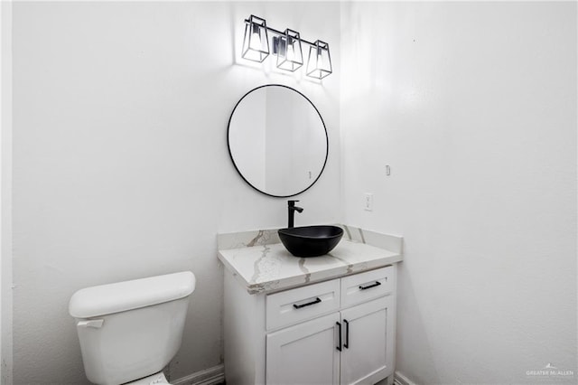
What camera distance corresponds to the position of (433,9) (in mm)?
1327

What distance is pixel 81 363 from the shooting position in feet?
4.09

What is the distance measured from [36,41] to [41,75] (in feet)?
0.50

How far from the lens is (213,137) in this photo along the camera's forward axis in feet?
5.00

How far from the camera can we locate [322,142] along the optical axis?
189cm

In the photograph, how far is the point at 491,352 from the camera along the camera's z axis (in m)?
1.11

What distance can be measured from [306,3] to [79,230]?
2.02 meters

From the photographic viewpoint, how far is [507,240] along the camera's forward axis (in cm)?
105

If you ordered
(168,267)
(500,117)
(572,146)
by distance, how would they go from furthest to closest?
(168,267)
(500,117)
(572,146)

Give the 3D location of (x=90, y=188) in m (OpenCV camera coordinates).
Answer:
(-0.97, -0.02, 1.24)

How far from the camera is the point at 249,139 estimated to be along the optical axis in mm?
1614

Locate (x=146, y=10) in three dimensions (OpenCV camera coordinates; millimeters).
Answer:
(-767, -981, 1359)

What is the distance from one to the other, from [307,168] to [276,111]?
449mm

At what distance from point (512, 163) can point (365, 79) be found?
1.04 m

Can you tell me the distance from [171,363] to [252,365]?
64 centimetres

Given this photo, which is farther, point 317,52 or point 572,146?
point 317,52

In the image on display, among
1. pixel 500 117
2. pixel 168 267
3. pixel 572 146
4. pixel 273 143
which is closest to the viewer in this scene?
pixel 572 146

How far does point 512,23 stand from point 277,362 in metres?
1.74

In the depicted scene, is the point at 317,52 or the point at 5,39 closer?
the point at 5,39

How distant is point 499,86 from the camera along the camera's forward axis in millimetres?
1065

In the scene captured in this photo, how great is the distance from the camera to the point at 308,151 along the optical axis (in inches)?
72.1

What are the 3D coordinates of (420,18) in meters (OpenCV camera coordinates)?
(0.72, -0.96, 1.39)

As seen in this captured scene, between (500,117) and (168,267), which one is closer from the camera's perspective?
(500,117)
